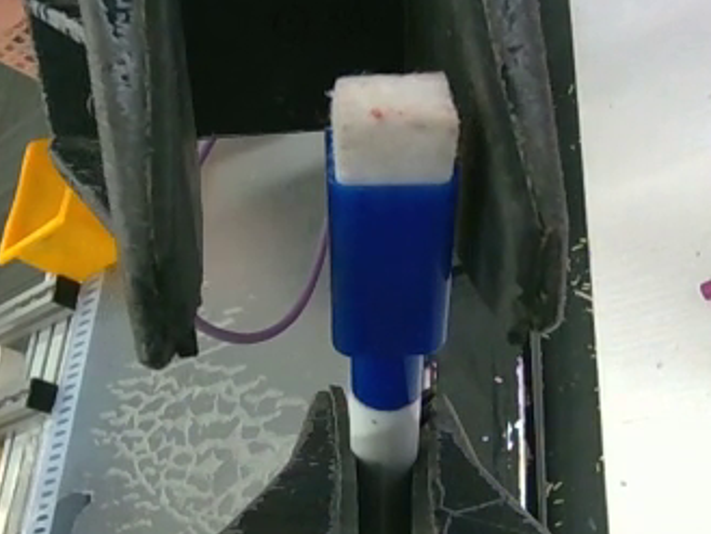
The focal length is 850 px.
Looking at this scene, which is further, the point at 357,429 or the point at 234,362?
the point at 234,362

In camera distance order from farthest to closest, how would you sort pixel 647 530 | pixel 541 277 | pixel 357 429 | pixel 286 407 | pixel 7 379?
1. pixel 7 379
2. pixel 286 407
3. pixel 647 530
4. pixel 357 429
5. pixel 541 277

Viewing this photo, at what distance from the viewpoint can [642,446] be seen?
38.9 centimetres

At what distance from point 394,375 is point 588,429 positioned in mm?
346

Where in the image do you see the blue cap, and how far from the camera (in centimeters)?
(392,251), 8.5 centimeters

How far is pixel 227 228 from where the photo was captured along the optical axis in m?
0.711

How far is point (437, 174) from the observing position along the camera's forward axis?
7.9cm

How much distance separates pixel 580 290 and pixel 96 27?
16.02 inches

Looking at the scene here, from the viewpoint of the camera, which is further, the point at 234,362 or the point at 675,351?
the point at 234,362

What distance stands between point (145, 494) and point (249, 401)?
0.395 feet

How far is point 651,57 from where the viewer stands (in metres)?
0.480

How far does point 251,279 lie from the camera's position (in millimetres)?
658

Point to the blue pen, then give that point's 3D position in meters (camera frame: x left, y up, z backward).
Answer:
(383, 513), at (-0.003, -0.027, -0.092)

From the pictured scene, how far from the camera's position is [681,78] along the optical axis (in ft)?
1.506

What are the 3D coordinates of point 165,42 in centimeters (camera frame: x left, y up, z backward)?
(1.8, 2.1, -8.1)

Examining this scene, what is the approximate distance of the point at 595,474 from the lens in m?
0.406

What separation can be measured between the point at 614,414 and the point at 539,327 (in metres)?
0.351

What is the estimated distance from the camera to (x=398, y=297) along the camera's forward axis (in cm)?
8.9

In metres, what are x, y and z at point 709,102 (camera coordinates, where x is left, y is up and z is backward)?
(-0.187, 0.087, -0.440)
